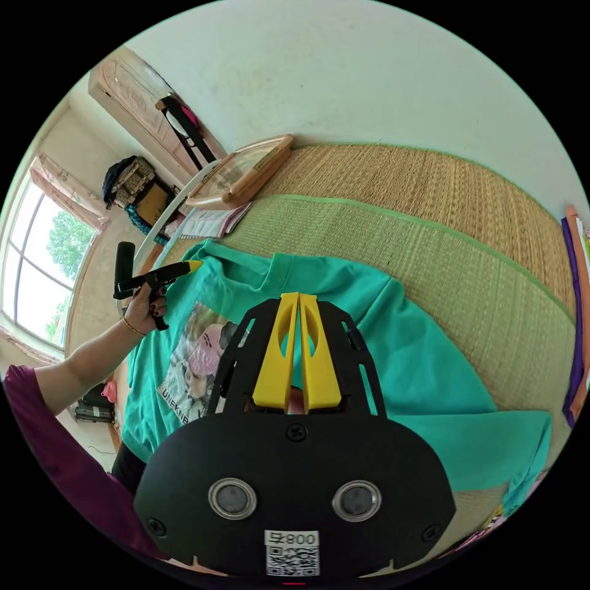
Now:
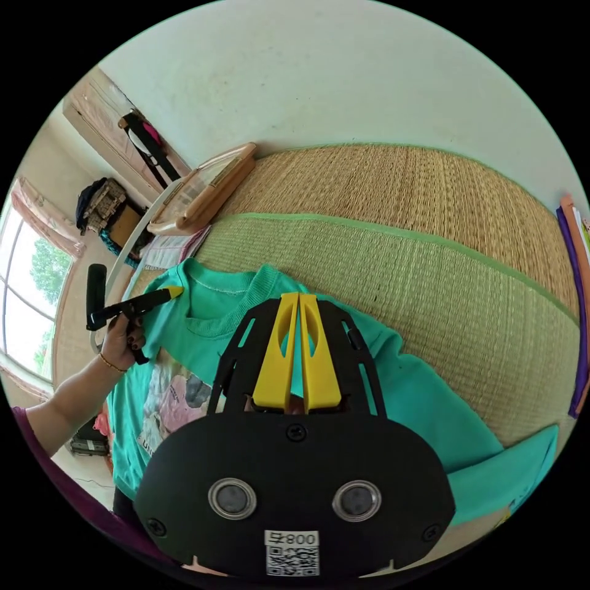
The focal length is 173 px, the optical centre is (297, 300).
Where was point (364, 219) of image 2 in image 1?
[384, 206]
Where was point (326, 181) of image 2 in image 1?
[355, 174]
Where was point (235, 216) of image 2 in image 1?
[274, 196]
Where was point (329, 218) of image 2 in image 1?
[356, 203]
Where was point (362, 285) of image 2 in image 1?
[378, 253]
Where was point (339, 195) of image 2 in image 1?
[365, 186]
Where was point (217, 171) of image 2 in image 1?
[257, 156]
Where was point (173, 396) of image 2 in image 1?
[205, 342]
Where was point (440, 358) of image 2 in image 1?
[436, 310]
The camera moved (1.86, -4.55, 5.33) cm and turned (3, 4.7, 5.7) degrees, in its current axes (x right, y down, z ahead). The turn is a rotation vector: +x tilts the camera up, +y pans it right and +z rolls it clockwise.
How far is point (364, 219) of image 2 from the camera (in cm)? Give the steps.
Same point in image 1: (384, 206)
Lens distortion: too large to triangulate
Estimated depth ≈ 19.2 cm
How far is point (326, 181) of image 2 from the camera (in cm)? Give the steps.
Same point in image 1: (355, 174)
Lens distortion: too large to triangulate
Estimated depth ≈ 24.0 cm
